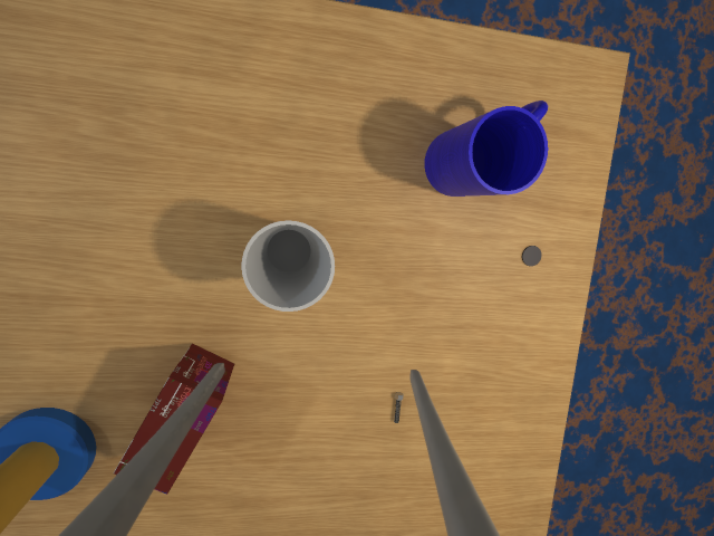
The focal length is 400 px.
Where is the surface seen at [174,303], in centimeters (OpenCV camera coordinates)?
(-18.5, 3.6, 40.7)

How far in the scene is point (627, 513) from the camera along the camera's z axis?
139.3cm

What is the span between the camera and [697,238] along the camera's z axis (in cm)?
126.2

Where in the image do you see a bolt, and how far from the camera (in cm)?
(397, 407), 45.9 cm

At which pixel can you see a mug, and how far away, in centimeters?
(494, 153), 41.0 centimeters

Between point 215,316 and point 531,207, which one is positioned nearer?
point 215,316

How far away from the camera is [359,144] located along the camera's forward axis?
0.412 m

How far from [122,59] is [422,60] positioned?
285mm

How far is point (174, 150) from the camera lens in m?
0.384

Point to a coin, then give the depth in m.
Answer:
(531, 256), 0.462 m

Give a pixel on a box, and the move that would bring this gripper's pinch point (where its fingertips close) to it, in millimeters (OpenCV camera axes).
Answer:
(170,402), offset (-144, 79, 204)

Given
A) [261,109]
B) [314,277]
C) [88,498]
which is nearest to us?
[314,277]

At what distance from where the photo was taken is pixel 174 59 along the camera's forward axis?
37.2cm

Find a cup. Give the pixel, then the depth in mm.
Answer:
(288, 266), 416 mm

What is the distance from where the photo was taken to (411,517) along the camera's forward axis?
494 mm

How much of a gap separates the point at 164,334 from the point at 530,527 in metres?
0.519

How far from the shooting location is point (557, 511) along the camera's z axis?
134.2 cm

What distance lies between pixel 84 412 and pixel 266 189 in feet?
0.965

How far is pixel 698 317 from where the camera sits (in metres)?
1.311

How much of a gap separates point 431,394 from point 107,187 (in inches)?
15.95

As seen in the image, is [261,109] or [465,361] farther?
[465,361]

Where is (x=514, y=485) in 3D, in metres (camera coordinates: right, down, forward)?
(0.202, 0.277, 0.512)
